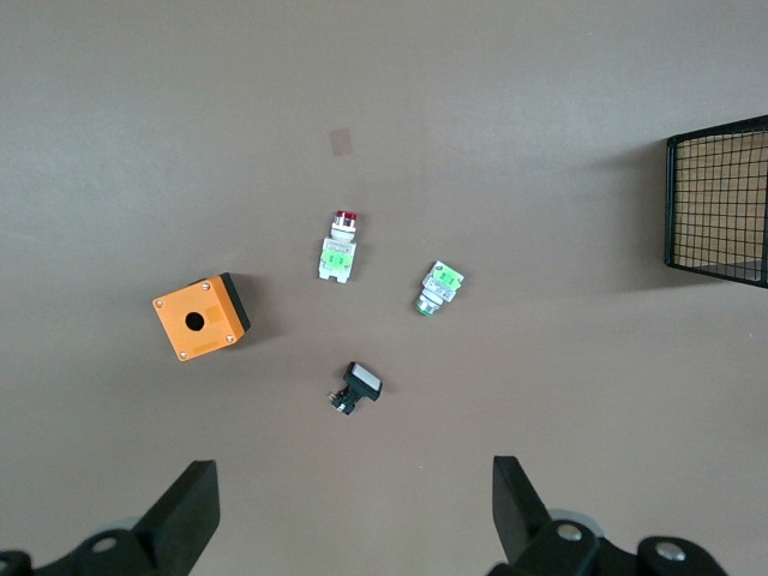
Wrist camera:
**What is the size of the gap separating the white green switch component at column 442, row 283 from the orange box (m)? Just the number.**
0.201

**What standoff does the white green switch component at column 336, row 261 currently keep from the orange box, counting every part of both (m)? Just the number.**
0.099

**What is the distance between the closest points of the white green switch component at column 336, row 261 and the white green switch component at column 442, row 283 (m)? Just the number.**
0.086

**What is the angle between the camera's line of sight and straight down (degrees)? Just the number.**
11

